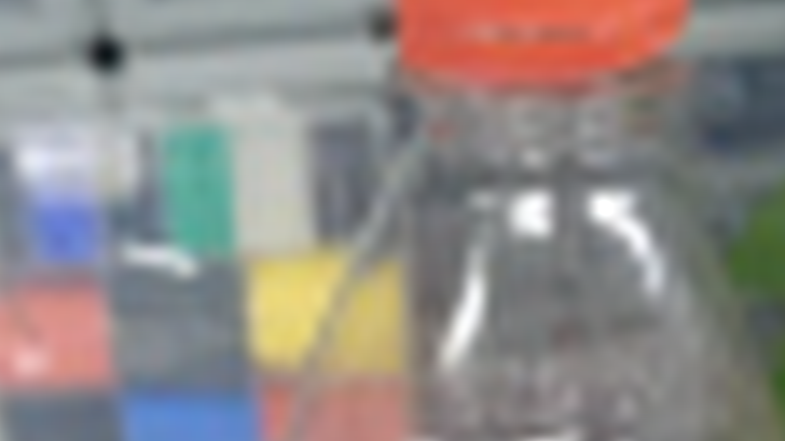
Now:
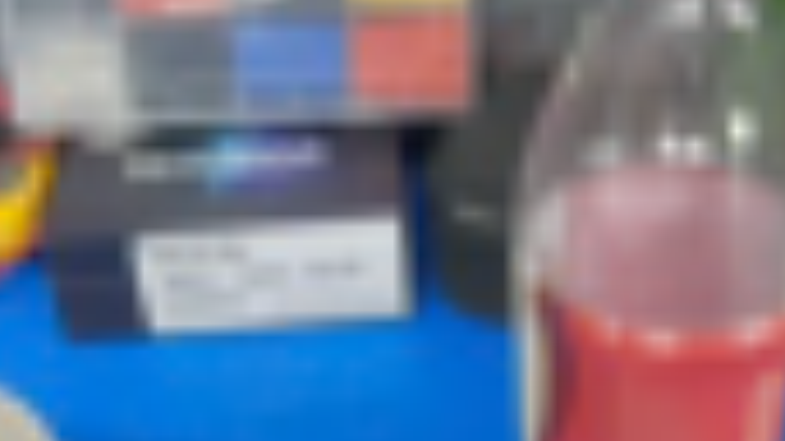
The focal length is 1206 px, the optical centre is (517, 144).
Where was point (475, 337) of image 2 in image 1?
out of view
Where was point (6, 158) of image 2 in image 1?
out of view
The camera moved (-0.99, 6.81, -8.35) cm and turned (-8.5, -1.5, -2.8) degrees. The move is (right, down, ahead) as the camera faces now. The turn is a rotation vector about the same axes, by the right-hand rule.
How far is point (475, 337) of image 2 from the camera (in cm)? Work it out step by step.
Same point in image 1: out of view, so can't triangulate
Depth by eye ≈ 45.7 cm
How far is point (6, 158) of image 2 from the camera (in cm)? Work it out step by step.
Same point in image 1: out of view, so can't triangulate
Depth by eye ≈ 49.9 cm
